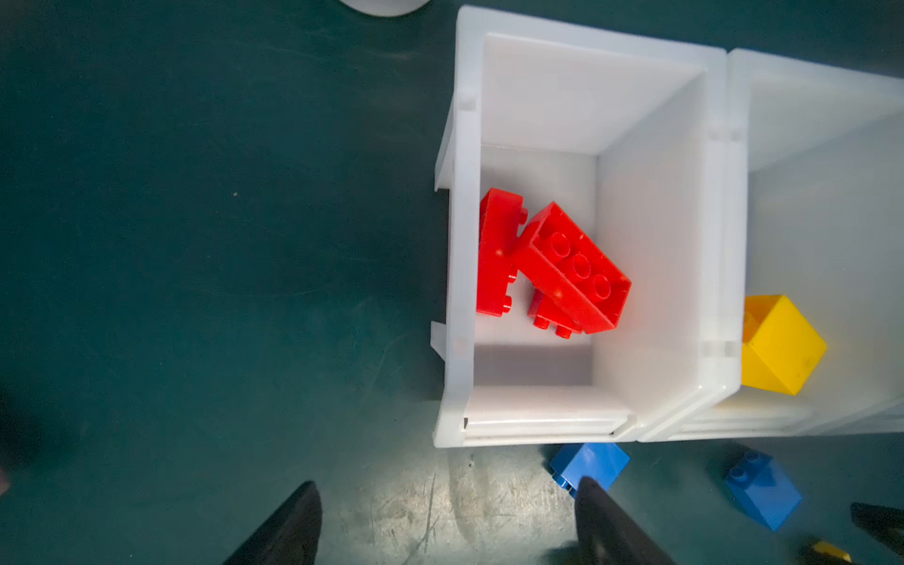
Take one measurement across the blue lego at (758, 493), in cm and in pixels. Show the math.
Real size ~ 3.7 cm
Edges: (743, 509), (782, 470)
Size in pixels = sqrt((782 - 743)**2 + (509 - 470)**2) = 55 px
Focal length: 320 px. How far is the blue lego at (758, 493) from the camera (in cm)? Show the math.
Distance = focal length * real size / size in pixels = 320 * 3.7 / 55 = 21.5 cm
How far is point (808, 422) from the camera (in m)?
0.191
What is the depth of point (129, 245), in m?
0.177
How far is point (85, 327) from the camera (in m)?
0.174
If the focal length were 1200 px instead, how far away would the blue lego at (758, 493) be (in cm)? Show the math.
Distance = focal length * real size / size in pixels = 1200 * 3.7 / 55 = 80.7 cm
